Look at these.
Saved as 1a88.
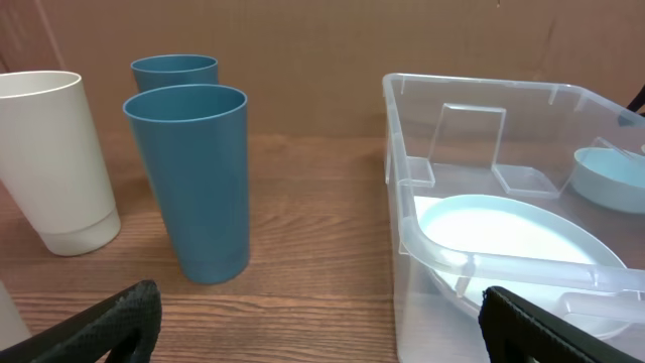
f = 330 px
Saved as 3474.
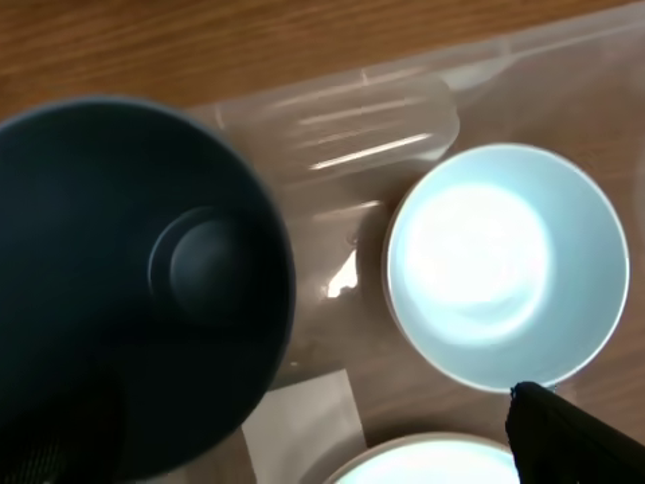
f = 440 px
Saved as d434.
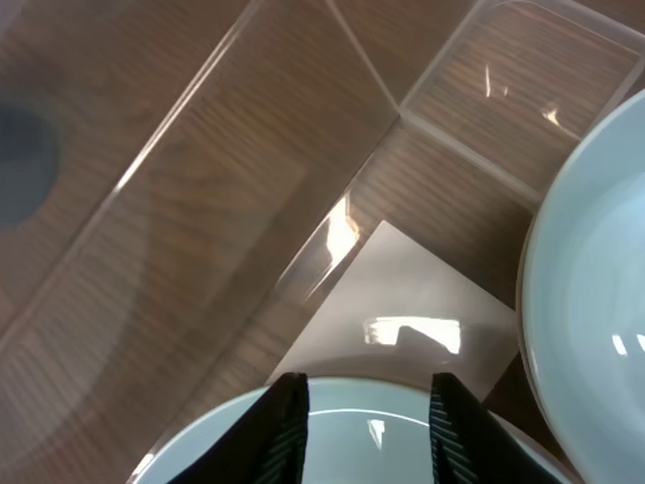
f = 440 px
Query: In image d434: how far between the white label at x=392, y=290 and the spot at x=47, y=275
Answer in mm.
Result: About 182 millimeters
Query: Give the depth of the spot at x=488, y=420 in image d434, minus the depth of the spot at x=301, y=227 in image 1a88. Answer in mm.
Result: -313 millimeters
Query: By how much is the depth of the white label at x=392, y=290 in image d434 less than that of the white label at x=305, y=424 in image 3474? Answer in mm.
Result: 96 millimeters
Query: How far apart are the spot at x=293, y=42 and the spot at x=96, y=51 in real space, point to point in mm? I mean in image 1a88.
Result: About 326 millimeters
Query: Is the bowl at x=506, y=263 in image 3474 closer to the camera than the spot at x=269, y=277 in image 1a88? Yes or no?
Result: Yes
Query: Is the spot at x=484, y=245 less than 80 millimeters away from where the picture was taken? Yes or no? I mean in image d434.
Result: No
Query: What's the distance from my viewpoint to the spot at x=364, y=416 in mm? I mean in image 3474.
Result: About 276 millimeters
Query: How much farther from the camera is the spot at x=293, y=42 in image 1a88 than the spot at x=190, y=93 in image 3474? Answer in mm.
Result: 247 millimeters
